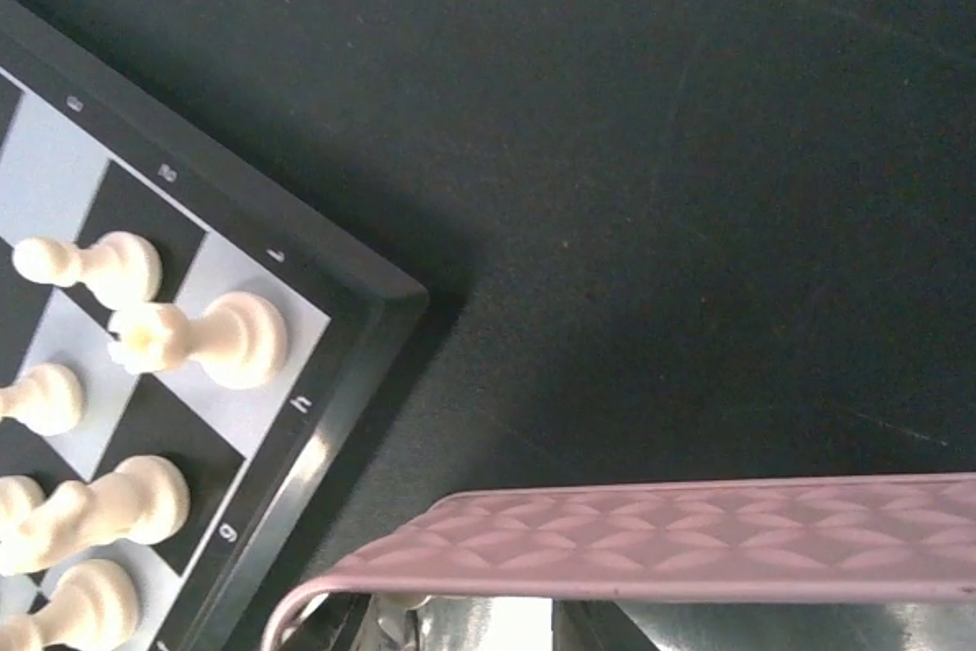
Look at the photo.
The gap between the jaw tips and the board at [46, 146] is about 13 centimetres.
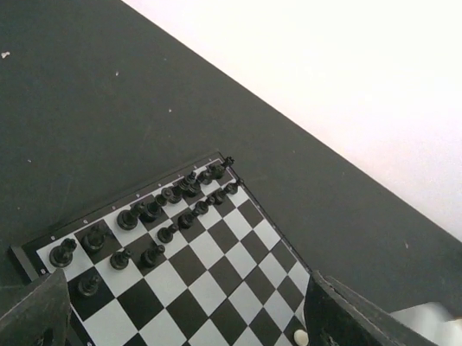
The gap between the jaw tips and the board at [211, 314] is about 23 centimetres.
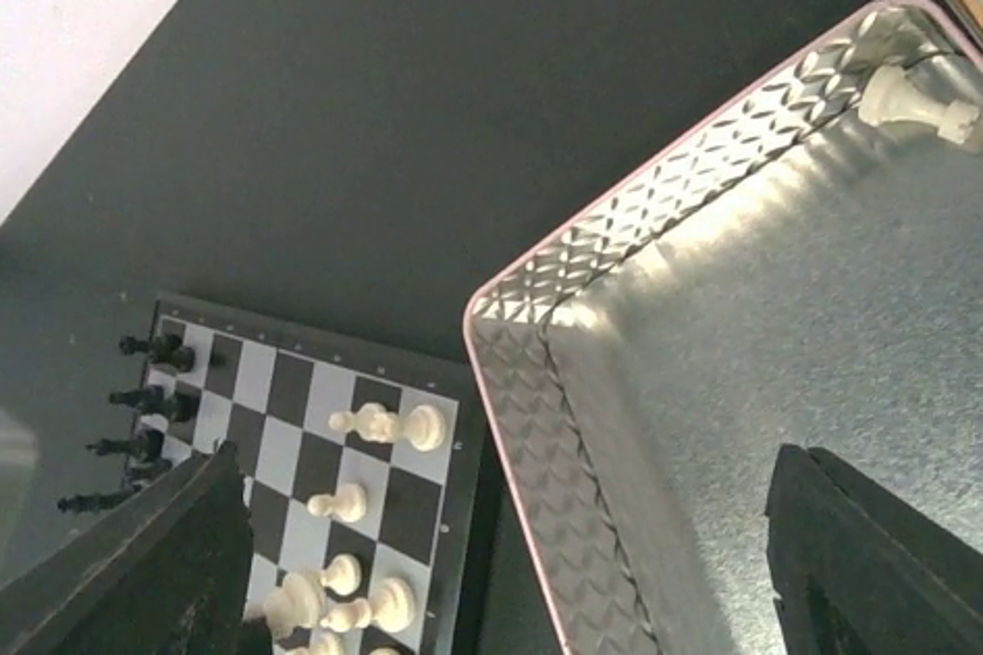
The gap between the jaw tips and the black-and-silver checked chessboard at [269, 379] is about 33 centimetres.
